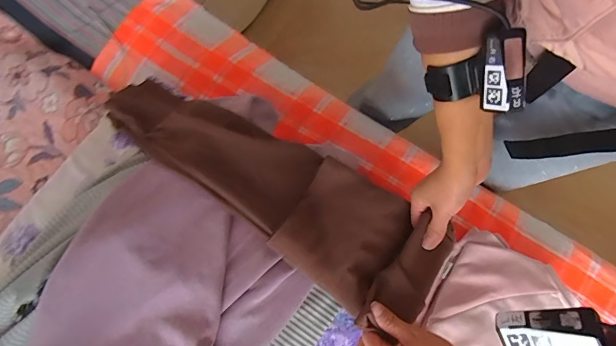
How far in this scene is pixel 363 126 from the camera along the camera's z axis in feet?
2.378

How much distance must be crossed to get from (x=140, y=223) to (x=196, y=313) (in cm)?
12.5

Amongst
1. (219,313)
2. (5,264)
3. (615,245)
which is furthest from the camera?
(615,245)

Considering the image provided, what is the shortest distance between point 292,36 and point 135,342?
106.9 cm

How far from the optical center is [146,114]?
54.8 centimetres

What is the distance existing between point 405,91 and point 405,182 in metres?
0.167

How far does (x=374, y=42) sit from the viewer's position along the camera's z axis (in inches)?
50.18

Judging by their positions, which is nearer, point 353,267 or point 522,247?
point 353,267

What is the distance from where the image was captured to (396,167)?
703 mm

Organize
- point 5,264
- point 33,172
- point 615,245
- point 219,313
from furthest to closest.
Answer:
point 615,245 > point 33,172 > point 5,264 > point 219,313

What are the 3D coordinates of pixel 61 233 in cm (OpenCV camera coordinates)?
(-30.2, 7.4, 45.7)

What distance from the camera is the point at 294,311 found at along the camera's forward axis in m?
0.427

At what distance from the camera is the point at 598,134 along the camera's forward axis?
42.3 centimetres

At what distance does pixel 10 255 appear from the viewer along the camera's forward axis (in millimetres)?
495

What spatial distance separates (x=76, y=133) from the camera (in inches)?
25.35

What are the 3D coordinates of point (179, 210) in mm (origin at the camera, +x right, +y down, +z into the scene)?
(-156, 46, 452)

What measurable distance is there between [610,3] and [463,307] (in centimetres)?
50.0

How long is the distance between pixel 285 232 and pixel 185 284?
0.419 feet

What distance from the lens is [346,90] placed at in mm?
1267

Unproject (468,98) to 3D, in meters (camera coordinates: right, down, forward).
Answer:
(0.156, -0.073, 0.362)

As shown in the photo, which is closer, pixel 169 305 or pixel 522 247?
pixel 169 305

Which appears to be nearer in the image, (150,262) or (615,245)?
(150,262)

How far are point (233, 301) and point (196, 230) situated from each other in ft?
0.310
